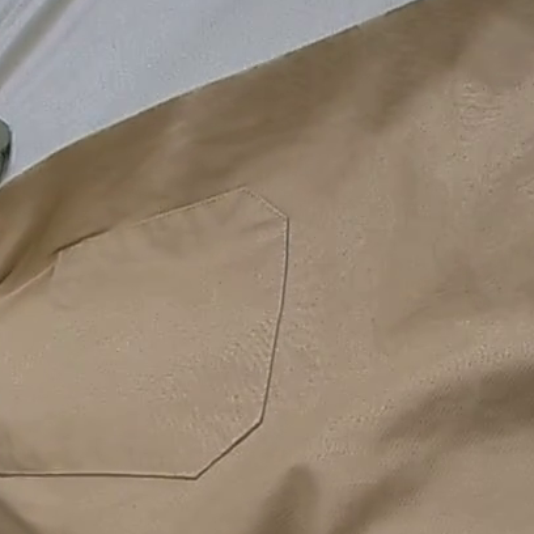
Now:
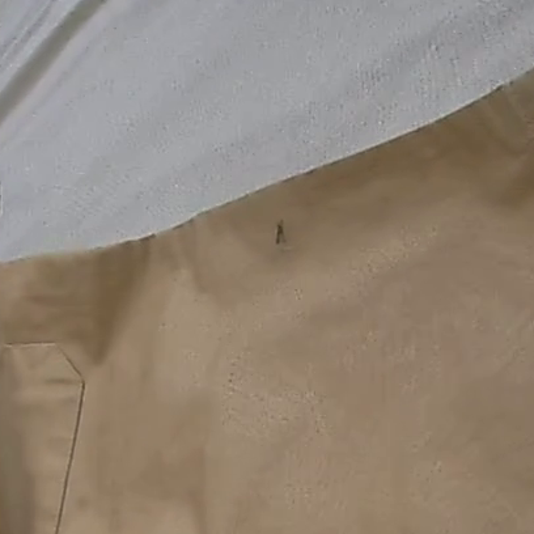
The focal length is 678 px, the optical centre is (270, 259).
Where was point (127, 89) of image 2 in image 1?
[143, 32]
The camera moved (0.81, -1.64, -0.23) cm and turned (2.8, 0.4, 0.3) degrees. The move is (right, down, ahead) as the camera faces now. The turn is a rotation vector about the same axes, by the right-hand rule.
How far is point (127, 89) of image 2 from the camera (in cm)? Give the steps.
Same point in image 1: (143, 32)
Lens distortion: too large to triangulate
Depth ≈ 48.6 cm
